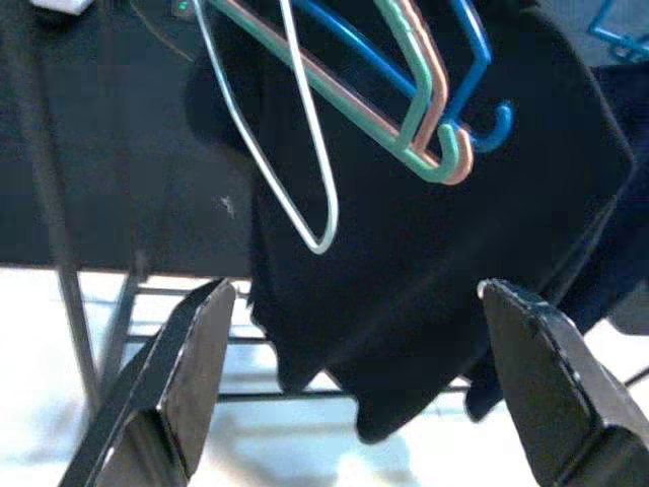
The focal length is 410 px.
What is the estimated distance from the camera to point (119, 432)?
6.2 centimetres

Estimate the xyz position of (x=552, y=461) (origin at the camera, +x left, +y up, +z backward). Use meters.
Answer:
(-0.041, -0.040, -0.075)

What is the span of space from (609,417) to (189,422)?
71 mm

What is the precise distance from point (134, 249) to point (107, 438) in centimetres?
83.6

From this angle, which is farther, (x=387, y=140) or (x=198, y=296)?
(x=387, y=140)

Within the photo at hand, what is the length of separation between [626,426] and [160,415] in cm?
7.2

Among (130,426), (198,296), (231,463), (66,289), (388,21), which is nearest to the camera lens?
(130,426)

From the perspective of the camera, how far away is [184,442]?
74mm

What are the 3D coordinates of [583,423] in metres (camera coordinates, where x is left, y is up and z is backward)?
(-0.041, -0.029, -0.067)

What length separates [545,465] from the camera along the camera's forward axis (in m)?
0.078

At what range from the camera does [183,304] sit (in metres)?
0.087

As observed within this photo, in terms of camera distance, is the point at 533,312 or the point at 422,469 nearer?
the point at 533,312

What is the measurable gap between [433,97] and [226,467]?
79.1 cm

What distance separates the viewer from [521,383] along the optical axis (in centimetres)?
8.8

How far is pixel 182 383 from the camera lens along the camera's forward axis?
0.241ft

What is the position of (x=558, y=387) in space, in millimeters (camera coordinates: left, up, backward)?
(-41, -26, -74)

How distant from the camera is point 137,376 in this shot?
71 millimetres

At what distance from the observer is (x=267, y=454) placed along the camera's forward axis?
79.3 cm

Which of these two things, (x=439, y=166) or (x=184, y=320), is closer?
(x=184, y=320)

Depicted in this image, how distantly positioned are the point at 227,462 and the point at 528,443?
0.817 meters

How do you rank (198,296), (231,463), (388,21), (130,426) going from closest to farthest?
(130,426), (198,296), (388,21), (231,463)

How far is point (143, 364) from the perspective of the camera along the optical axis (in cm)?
7.4
